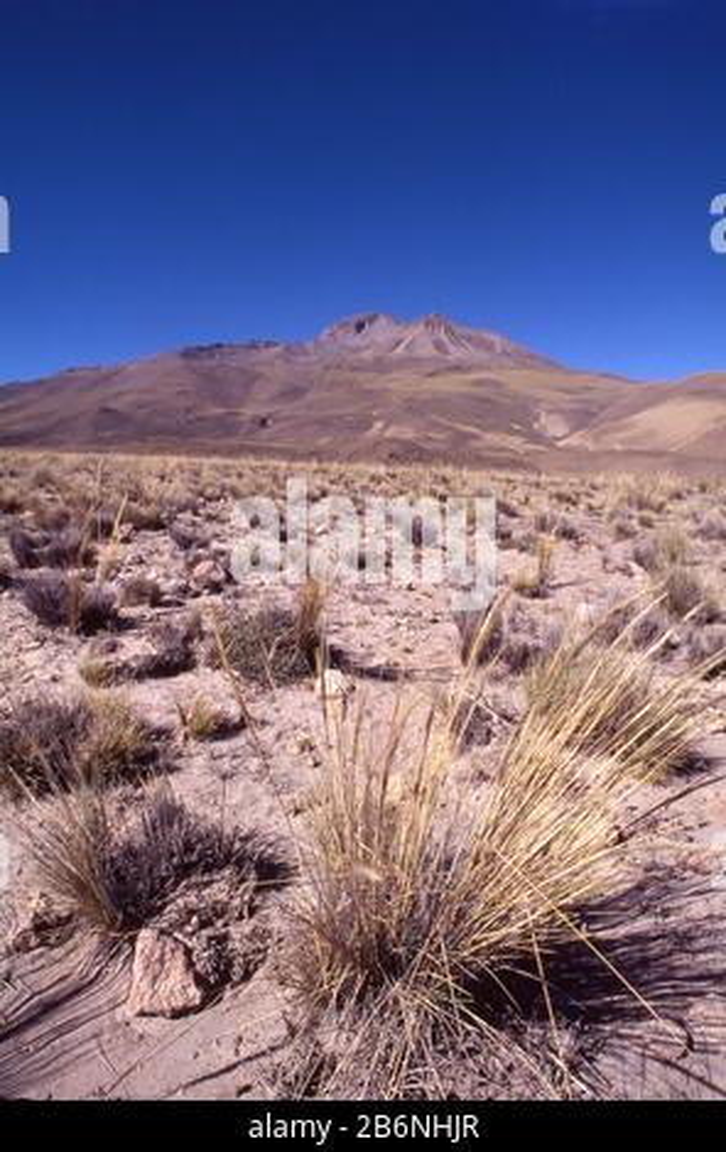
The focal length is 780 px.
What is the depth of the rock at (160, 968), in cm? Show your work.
Opposite edges: (156, 928), (156, 1017)
Actual size ≈ 22.7 cm
Size in pixels = 1017 − 928 = 89 px
Distance from the camera = focal length × actual size / size in pixels = 780 × 22.7 / 89 = 198.9 cm
